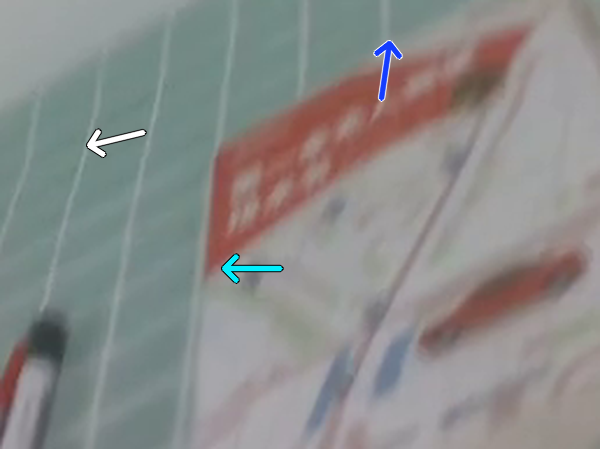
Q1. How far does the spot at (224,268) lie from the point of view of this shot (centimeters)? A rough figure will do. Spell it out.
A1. fifty-four centimetres

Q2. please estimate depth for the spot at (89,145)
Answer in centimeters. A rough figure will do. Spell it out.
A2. seventy-five centimetres

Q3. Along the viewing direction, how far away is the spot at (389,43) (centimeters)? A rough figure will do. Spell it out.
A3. sixty-three centimetres

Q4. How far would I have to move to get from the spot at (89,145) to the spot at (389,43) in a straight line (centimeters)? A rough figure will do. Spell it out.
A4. twenty centimetres

